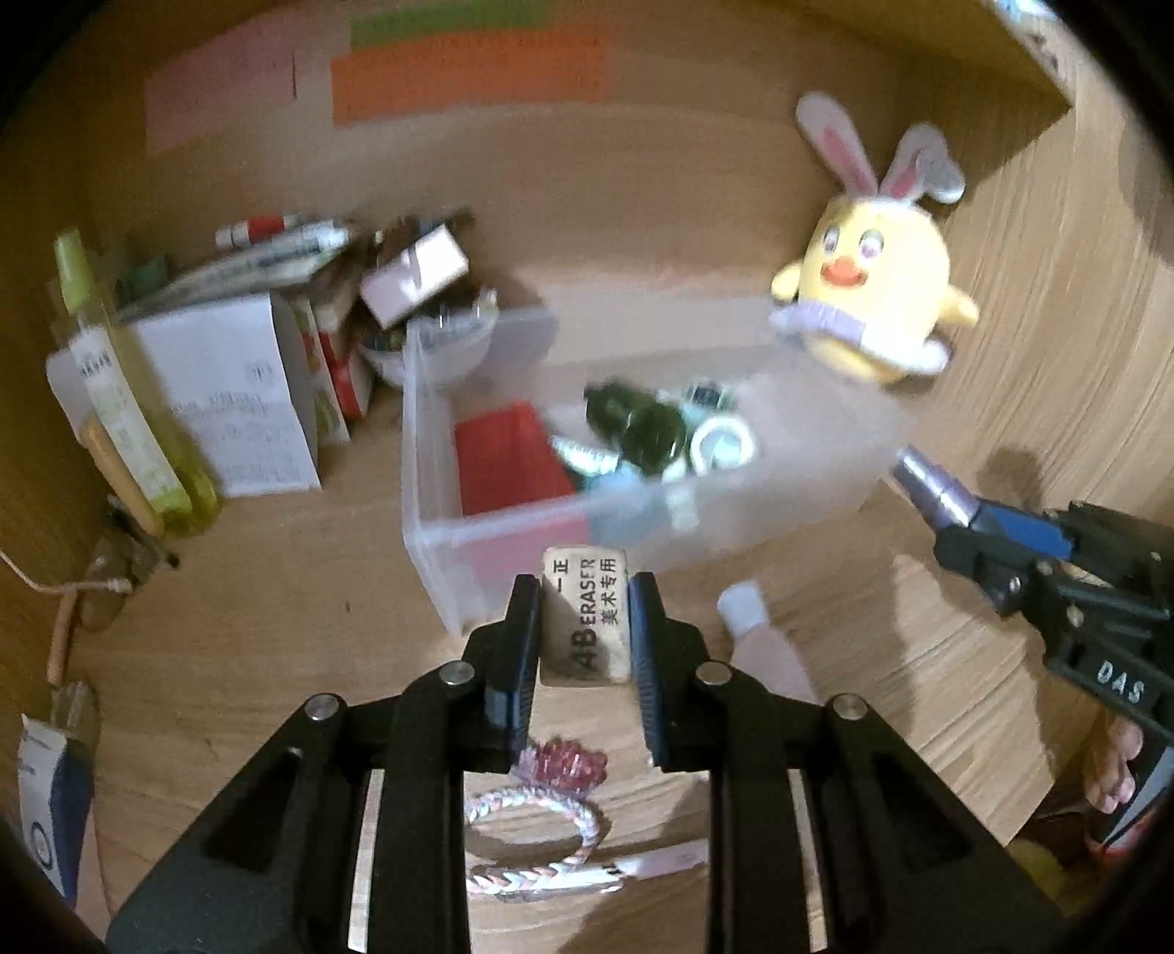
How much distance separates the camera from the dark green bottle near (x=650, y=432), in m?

0.231

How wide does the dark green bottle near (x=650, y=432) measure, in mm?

34

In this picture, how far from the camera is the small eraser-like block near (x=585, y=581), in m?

0.127

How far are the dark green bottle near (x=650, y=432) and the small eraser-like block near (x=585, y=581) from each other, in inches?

4.8

